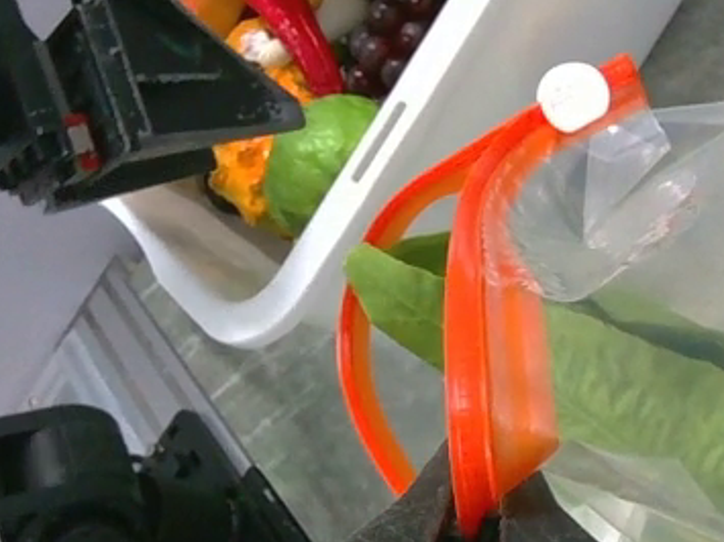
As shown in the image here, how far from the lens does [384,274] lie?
22.7 centimetres

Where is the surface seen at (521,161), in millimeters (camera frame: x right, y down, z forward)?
(34, -23, 185)

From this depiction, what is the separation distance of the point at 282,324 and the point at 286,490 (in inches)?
8.27

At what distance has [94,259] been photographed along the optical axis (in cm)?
77.7

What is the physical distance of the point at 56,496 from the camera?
17.80 inches

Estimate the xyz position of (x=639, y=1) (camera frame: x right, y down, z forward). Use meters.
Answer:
(0.138, -0.134, 0.433)

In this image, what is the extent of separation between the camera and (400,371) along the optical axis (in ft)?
1.693

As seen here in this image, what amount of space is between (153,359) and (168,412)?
0.053 m

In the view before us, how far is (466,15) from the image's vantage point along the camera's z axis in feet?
1.167

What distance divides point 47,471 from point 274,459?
0.470 ft

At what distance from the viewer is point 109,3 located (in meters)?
0.333

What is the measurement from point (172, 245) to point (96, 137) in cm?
13.1

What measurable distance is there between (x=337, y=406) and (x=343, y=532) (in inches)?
3.03

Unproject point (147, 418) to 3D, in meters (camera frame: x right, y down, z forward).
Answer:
(-0.151, 0.108, 0.668)

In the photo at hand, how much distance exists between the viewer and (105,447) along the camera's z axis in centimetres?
48.8

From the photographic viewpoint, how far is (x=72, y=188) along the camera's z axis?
40.1 cm

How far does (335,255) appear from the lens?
0.365 metres
